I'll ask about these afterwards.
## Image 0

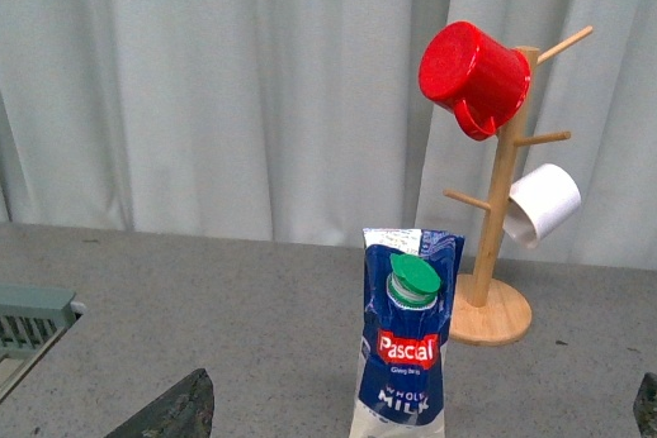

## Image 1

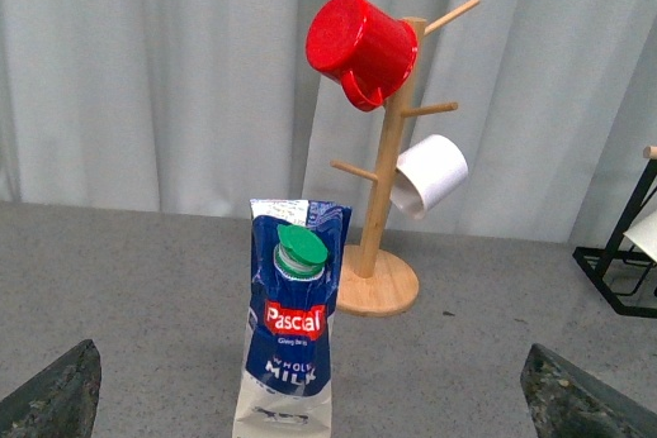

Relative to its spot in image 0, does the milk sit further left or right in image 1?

left

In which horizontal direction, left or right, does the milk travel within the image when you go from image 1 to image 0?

right

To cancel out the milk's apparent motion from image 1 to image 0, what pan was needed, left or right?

right

